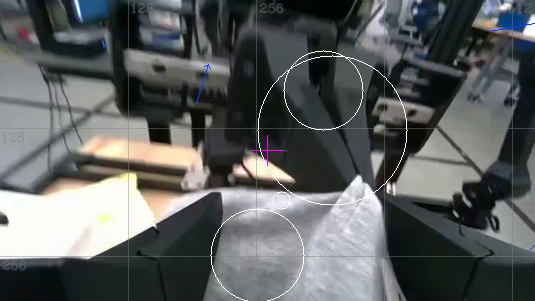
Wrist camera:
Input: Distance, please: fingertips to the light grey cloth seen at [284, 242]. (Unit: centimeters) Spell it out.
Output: Two centimetres
